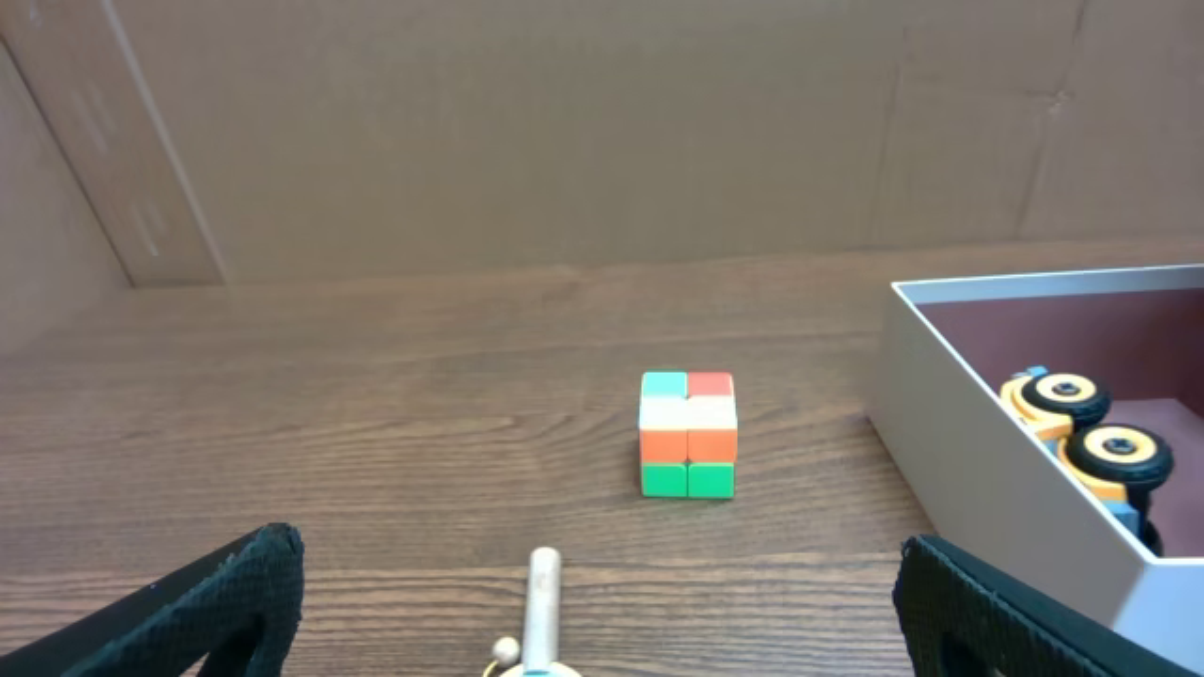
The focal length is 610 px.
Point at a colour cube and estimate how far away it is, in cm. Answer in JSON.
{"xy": [687, 401], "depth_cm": 32.1}
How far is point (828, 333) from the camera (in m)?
0.47
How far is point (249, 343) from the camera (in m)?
0.52
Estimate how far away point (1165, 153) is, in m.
0.55
